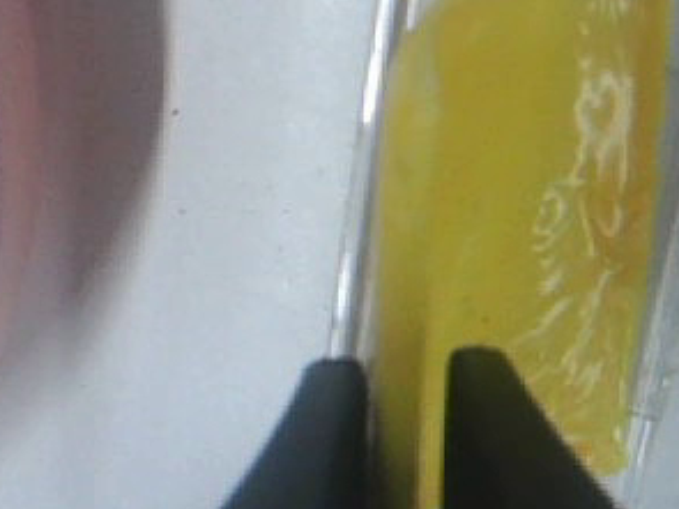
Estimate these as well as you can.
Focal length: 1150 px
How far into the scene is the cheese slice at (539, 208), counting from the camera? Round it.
around 0.15 meters
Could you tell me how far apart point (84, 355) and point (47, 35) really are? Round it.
around 0.06 meters
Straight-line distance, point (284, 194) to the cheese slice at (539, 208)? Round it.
around 0.05 meters
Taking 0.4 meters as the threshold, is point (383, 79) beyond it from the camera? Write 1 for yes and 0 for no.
0
